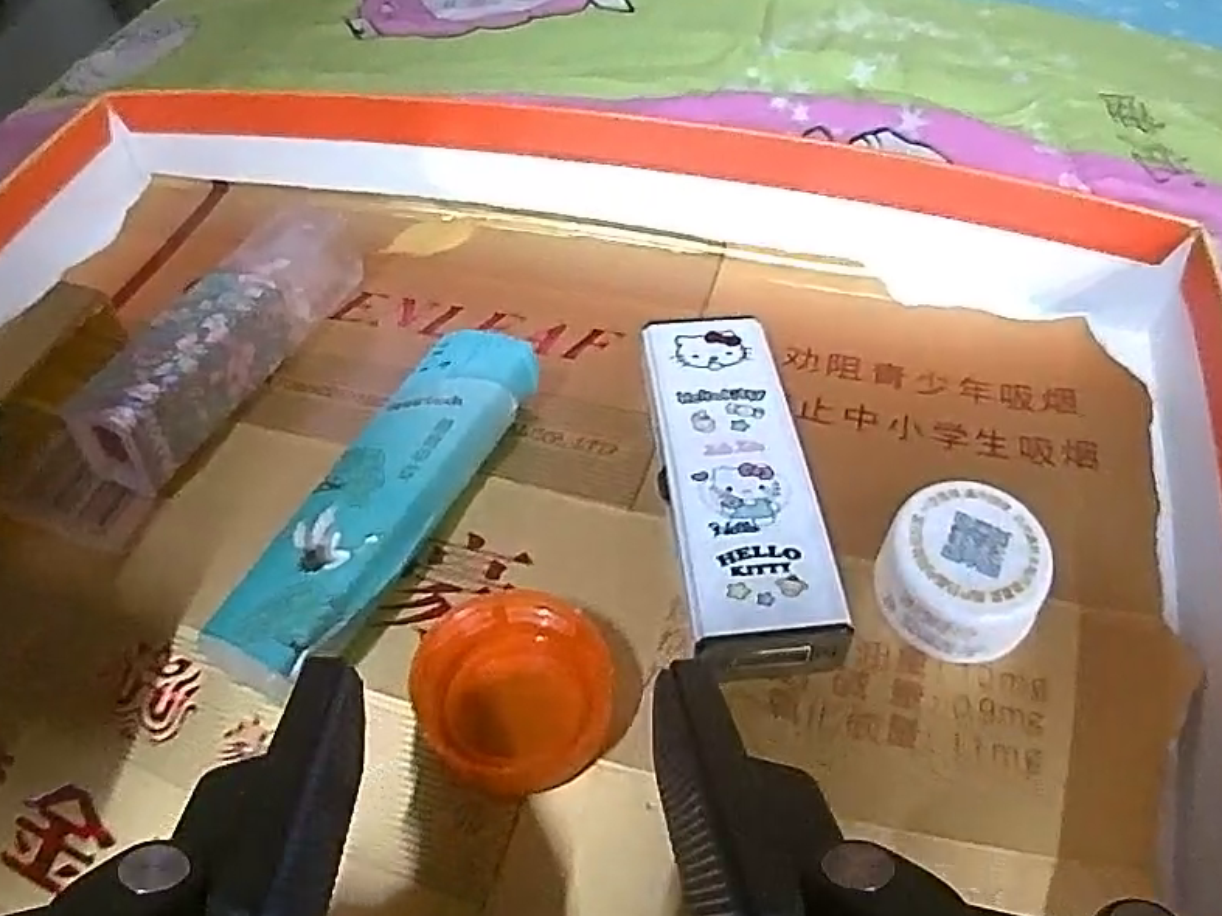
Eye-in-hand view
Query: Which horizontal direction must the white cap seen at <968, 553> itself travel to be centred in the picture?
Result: Left
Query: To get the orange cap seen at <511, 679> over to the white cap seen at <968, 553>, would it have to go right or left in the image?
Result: Right
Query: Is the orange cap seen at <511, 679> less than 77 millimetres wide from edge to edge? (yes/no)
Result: Yes
